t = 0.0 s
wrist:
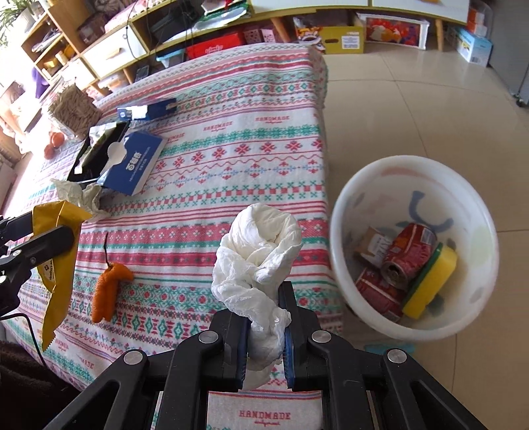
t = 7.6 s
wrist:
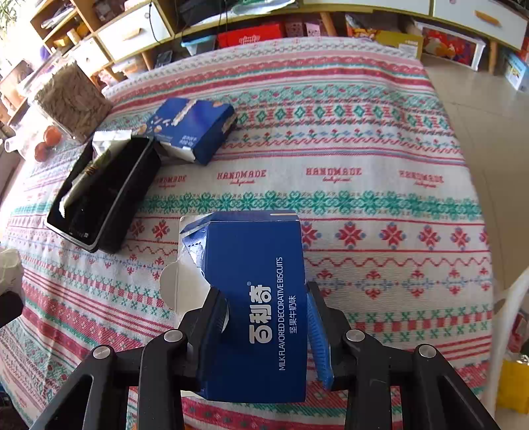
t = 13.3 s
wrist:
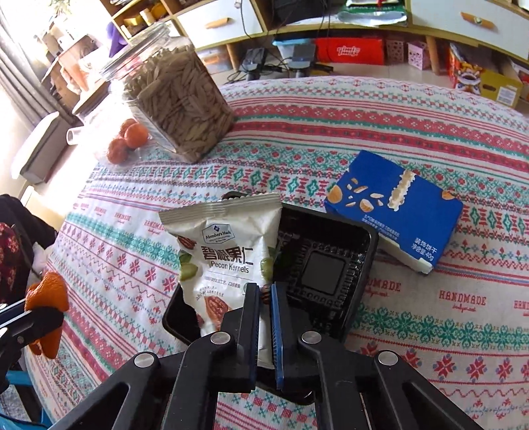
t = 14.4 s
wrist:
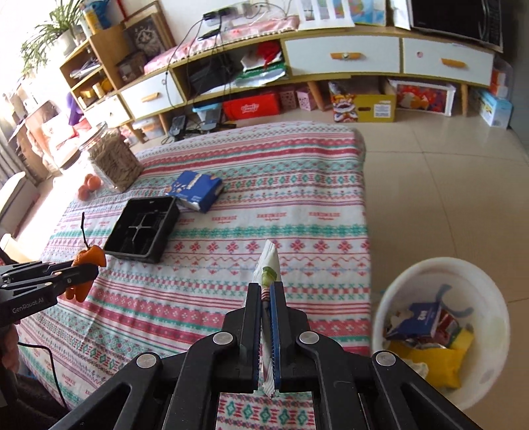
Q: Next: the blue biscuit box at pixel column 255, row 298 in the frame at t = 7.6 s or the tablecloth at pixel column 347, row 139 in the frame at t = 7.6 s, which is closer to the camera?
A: The blue biscuit box
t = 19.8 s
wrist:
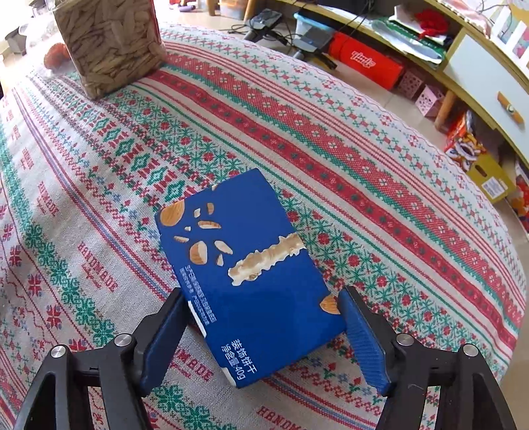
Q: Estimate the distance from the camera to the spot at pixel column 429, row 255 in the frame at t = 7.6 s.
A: Approximately 12.1 centimetres
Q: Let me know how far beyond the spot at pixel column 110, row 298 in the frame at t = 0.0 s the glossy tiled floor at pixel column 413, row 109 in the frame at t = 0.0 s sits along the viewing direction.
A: Approximately 38.2 centimetres
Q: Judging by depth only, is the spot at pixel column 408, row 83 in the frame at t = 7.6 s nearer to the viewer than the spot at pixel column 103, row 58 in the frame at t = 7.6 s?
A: Yep
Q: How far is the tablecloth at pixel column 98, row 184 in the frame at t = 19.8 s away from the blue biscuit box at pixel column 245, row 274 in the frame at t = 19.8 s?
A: Approximately 10.1 centimetres
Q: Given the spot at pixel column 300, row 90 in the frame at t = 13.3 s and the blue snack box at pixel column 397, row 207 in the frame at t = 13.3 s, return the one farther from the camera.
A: The spot at pixel column 300, row 90 in the frame at t = 13.3 s
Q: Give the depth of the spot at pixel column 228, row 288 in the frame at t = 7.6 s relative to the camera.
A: Approximately 9.7 centimetres
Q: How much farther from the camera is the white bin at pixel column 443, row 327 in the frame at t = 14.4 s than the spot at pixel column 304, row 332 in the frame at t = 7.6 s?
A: 14.9 centimetres
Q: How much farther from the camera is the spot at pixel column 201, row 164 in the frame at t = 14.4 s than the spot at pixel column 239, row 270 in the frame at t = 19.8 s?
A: 35.0 centimetres
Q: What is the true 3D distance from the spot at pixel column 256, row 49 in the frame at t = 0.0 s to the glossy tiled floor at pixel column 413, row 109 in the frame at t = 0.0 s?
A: Approximately 54.9 centimetres
